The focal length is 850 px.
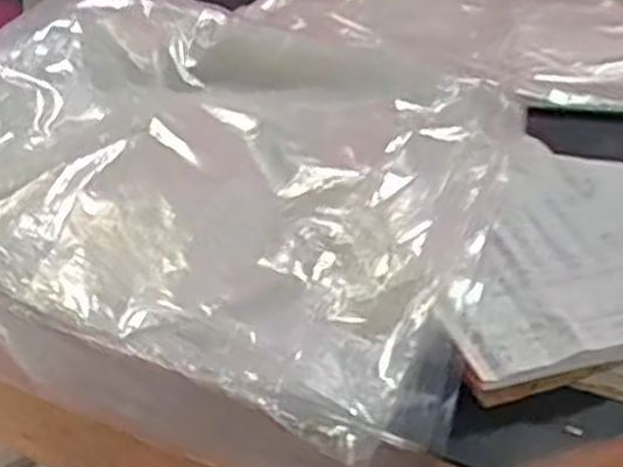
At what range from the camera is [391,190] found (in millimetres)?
859

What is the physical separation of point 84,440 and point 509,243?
523mm

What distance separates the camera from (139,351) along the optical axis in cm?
71.0

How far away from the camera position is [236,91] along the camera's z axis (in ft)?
3.263

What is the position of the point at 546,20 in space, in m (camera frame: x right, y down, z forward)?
(0.307, -0.284, 1.245)

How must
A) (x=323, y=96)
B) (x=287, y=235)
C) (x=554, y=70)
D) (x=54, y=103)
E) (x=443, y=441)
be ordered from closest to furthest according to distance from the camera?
(x=443, y=441) < (x=287, y=235) < (x=54, y=103) < (x=323, y=96) < (x=554, y=70)

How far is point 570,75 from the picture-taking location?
1.136 m

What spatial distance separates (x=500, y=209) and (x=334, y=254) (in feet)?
0.549

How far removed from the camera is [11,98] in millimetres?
882

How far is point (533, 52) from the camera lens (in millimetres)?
1157

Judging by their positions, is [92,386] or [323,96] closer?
[92,386]

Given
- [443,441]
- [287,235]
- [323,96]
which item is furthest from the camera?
[323,96]

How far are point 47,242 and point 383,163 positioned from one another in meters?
0.341

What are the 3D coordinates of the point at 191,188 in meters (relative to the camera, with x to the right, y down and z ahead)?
(-0.121, -0.046, 0.858)

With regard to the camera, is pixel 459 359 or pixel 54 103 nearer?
pixel 459 359

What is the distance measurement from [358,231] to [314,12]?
0.456 meters

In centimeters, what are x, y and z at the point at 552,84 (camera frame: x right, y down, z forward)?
(28.0, -17.6, 110.2)

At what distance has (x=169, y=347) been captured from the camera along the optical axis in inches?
27.89

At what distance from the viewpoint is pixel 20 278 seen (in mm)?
744

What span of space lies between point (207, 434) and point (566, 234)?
0.382m

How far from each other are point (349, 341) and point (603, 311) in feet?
0.709

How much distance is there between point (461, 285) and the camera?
0.765 metres

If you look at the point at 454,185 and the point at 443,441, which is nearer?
the point at 443,441
